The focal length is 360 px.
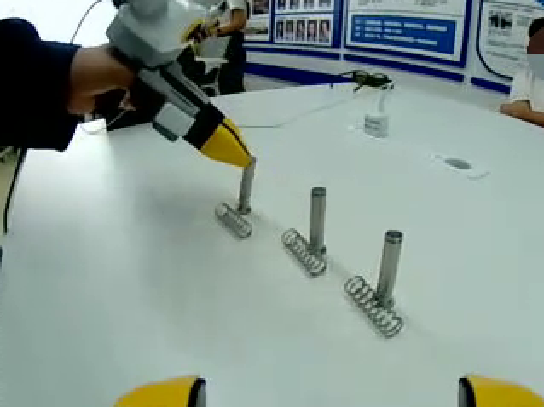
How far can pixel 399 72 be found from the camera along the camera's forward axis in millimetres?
2465

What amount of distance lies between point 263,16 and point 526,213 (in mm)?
4063

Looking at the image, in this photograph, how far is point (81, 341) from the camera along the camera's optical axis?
0.207 meters

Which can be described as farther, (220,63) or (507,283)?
(220,63)

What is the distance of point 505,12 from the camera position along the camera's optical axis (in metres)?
1.605

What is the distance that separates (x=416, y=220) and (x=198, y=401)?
11.90 inches

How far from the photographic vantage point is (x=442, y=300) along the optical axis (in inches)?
9.16

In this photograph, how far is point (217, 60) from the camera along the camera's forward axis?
2328 millimetres

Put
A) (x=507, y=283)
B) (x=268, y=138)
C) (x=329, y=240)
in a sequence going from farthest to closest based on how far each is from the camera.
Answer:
(x=268, y=138)
(x=329, y=240)
(x=507, y=283)

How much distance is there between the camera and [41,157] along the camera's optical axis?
1.896 feet

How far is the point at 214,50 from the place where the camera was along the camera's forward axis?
96.86 inches

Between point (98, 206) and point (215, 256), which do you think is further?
point (98, 206)

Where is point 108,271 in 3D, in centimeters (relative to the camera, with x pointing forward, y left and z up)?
(27.8, 14.0, -5.5)

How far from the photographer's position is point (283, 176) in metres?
0.445

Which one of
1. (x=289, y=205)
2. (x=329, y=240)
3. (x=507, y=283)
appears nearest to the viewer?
(x=507, y=283)

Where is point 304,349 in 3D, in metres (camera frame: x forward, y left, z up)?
(0.204, -0.017, -0.088)

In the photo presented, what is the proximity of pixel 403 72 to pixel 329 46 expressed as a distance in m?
0.852

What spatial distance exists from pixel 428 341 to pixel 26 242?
0.386 meters

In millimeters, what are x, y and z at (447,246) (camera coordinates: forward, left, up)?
(295, -157, -39)

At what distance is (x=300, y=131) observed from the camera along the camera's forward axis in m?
0.624

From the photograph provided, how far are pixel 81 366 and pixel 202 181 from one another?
0.282 meters

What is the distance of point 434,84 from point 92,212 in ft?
8.026

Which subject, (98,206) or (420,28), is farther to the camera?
(420,28)
